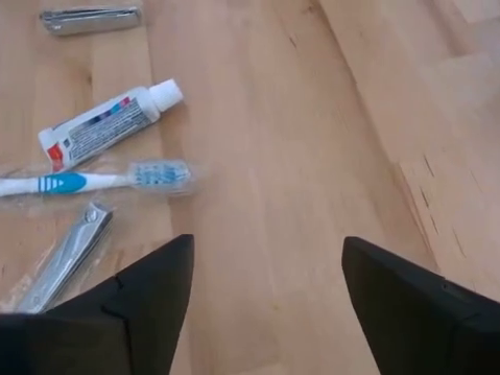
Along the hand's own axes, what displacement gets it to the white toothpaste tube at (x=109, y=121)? left 0.099 m, up 0.019 m, forward 0.128 m
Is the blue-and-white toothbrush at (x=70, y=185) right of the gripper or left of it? left
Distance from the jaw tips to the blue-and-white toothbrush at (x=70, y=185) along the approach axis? 0.104 m
